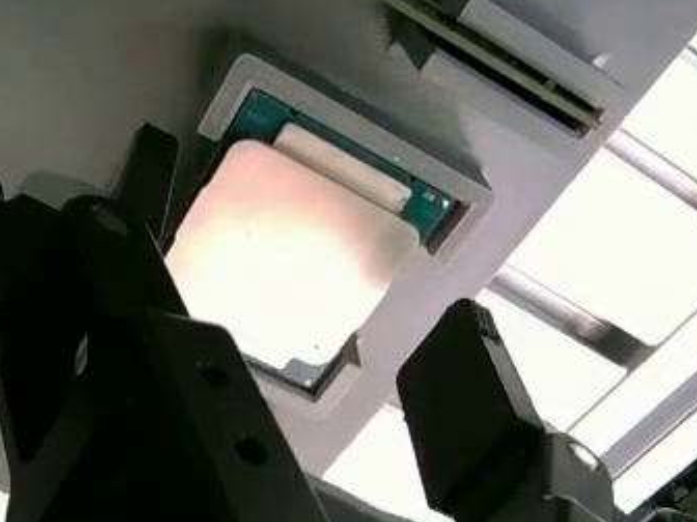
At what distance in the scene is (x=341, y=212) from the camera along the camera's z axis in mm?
161

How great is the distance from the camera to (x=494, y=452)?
0.13 metres

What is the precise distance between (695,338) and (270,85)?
12.7 centimetres

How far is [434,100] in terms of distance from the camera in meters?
0.17

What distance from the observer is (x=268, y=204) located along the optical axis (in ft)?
0.52

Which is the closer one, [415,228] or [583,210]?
[415,228]

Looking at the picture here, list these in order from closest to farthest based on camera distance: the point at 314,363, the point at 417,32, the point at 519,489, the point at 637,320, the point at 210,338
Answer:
the point at 210,338 < the point at 519,489 < the point at 417,32 < the point at 314,363 < the point at 637,320

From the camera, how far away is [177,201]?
0.17m

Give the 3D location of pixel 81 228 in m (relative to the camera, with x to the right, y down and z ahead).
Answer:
(-0.036, -0.004, 0.109)

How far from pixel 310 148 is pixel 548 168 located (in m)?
0.05

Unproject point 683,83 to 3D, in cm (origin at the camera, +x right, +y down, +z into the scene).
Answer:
(6.7, -3.6, 17.9)

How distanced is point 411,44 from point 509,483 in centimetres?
7.7

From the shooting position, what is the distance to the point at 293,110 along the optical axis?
154 mm

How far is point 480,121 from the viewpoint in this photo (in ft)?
0.56

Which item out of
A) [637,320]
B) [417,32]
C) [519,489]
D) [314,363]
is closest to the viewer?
[519,489]

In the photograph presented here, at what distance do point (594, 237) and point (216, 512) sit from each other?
0.470 feet

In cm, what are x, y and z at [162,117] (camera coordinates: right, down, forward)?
(-3.7, -2.9, 16.2)

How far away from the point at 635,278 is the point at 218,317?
9.9cm

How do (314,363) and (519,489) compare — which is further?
(314,363)

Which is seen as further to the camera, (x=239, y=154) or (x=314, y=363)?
(x=314, y=363)

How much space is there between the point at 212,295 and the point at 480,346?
0.06 metres

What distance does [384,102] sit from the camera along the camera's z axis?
166mm

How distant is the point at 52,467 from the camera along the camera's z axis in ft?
0.32
